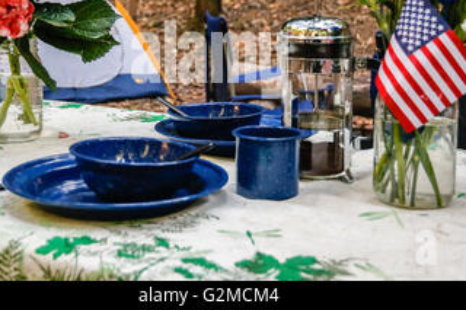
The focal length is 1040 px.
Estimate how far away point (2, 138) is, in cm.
157.4
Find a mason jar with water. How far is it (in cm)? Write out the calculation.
Location: (9, 95)
Edge pixels: (5, 42), (13, 141)
Span in pixels = sqrt((13 - 5)^2 + (141 - 42)^2) = 99 px
Physical span ≈ 15.1 cm
Depth = focal length * physical span / span in pixels = 1040 * 15.1 / 99 = 158.6 cm
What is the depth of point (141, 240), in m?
1.117
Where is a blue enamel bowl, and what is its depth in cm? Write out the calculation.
Location: (133, 166)
Edge pixels: (77, 165), (191, 169)
Span in pixels = sqrt((191 - 77)^2 + (169 - 165)^2) = 114 px
Physical span ≈ 13.0 cm
Depth = focal length * physical span / span in pixels = 1040 * 13.0 / 114 = 118.6 cm
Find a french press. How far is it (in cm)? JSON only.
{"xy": [319, 89], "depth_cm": 138.8}
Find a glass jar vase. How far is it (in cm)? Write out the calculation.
Location: (415, 160)
Edge pixels: (379, 96), (418, 208)
Span in pixels = sqrt((418 - 379)^2 + (208 - 96)^2) = 119 px
Physical span ≈ 13.9 cm
Depth = focal length * physical span / span in pixels = 1040 * 13.9 / 119 = 121.5 cm
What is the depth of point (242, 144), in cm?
125.2
